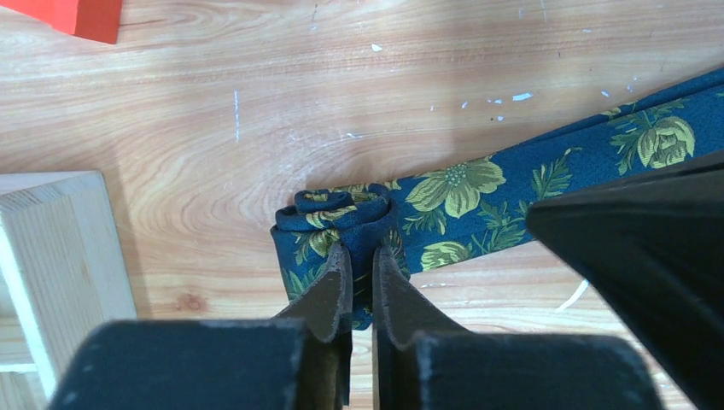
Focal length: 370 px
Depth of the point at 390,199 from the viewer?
Looks like 15.1 cm.
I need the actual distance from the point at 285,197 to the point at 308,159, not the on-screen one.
About 2.3 cm apart.
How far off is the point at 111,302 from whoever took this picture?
It's roughly 18.2 cm from the lens.
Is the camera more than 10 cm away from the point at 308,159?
yes
